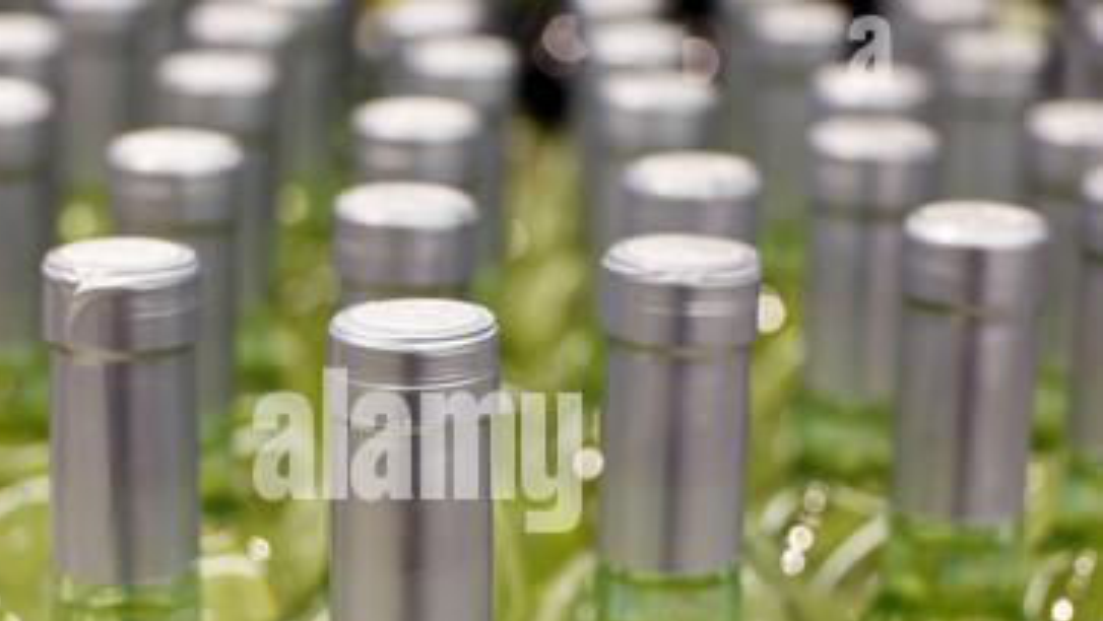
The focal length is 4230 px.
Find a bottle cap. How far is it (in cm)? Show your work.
Position in the image: (406, 238)
Edge pixels: (336, 232), (476, 245)
Span in pixels = √((476 − 336)² + (245 − 232)²) = 141 px
Actual span ≈ 2.9 cm
Depth = focal length × actual span / span in pixels = 4230 × 2.9 / 141 = 87.0 cm
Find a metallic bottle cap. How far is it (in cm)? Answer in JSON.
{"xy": [434, 494], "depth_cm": 75.8}
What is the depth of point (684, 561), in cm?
83.6
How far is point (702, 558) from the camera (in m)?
0.836
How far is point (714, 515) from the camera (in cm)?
83.3
